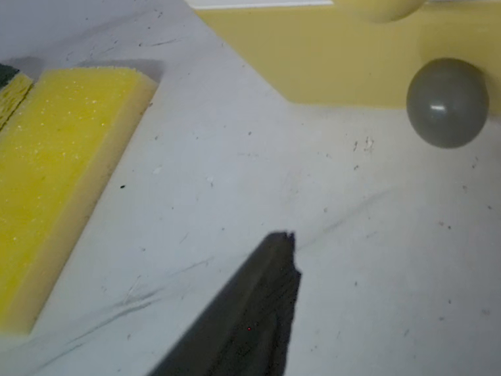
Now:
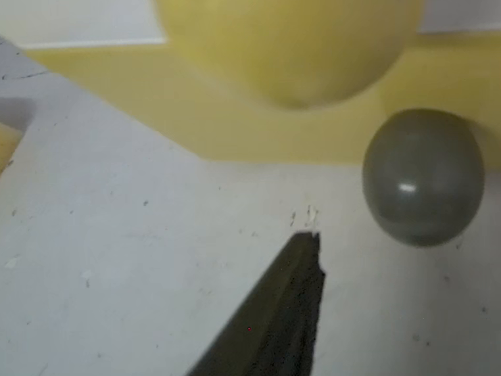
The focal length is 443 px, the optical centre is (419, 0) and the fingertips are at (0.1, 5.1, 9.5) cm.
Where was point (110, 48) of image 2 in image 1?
[252, 9]
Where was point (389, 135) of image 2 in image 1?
[424, 75]
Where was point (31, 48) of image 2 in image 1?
[199, 8]
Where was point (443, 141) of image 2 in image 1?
[461, 78]
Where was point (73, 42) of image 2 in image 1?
[229, 5]
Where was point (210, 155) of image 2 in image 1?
[296, 99]
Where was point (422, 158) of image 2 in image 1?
[446, 89]
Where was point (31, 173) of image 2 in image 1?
[166, 112]
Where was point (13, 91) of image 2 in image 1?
[148, 54]
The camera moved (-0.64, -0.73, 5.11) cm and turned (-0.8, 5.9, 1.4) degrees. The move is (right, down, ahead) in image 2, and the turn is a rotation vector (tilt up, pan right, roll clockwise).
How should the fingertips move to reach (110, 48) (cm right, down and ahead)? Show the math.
Same point in image 1: (252, 9)
Lens distortion: small
Corrected for the turn = (252, 9) rotated by (0.8, -5.9, -1.4) degrees = (198, 8)
Shift in x = 198 - 110 = 88 px
Pixels from centre = 198 - 419 = -221 px
Depth = (focal length × move right - pixels from centre × move ahead) / shift = (443 × (-0.64) - (-221) × 5.11) / 88 = (-283.52 - (-1129.31)) / 88 = 845.79 / 88 = 9.6 cm
Right of the camera = (x - centre x) × depth / focal length = (110 - 419) × 9.6 / 443 = -6.7 cm
Down from the camera = (y - centre y) × depth / focal length = (48 - 0) × 9.6 / 443 = 1.0 cm
Offset = (right, down, depth) - fingertips = (-6.7, 1.0, 9.6) - (0.1, 5.1, 9.5) = (-6.8, -4.1, 0.1) cm
Between the fingers? no
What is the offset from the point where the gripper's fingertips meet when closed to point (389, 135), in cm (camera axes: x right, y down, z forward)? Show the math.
Same point in image 1: (424, 75)
Lens distortion: small
Corrected for the turn = (424, 75) rotated by (0.8, -5.9, -1.4) degrees = (380, 69)
Shift in y = 69 - 135 = -66 px
Pixels from centre = 69 - 0 = 69 px
Depth = (focal length × move down - pixels from centre × move ahead) / shift = (443 × (-0.73) - 69 × 5.11) / (-66) = (-323.39 - 352.59) / (-66) = -675.98 / (-66) = 10.2 cm
Right of the camera ≈ -0.7 cm
Down from the camera ≈ 2.9 cm
Offset = (right, down, depth) - fingertips = (-0.7, 2.9, 10.2) - (0.1, 5.1, 9.5) = (-0.8, -2.2, 0.7) cm
Between the fingers? no
